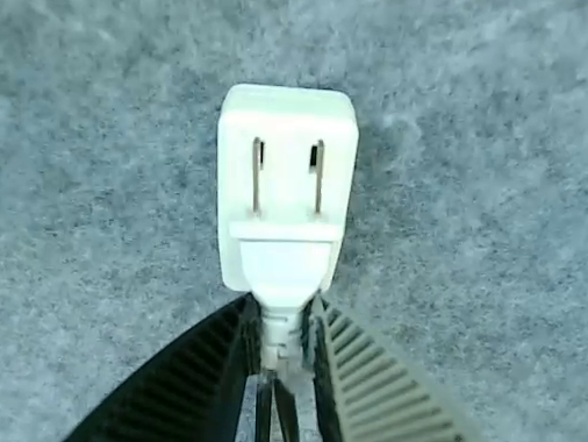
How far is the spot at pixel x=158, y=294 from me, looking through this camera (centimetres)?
It's 15.6 cm away.

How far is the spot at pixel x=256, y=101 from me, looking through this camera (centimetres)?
It's 11.2 cm away.

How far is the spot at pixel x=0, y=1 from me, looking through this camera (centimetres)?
It's 11.4 cm away.

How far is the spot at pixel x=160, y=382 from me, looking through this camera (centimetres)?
It's 9.6 cm away.

